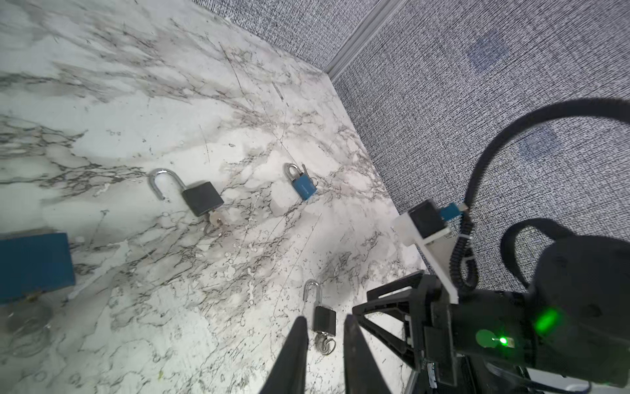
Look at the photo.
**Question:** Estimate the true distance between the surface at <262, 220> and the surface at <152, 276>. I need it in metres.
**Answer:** Approximately 0.130 m.

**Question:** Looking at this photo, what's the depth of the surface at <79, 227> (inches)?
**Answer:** Looks like 6.7 in.

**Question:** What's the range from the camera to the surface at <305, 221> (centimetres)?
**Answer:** The surface at <305, 221> sits about 35.0 cm away.

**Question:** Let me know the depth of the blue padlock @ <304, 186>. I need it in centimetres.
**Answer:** Around 36.7 cm.

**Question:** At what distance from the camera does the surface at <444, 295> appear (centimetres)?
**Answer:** The camera is 20.6 cm from the surface at <444, 295>.

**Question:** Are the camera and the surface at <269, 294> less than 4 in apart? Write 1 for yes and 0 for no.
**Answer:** 0

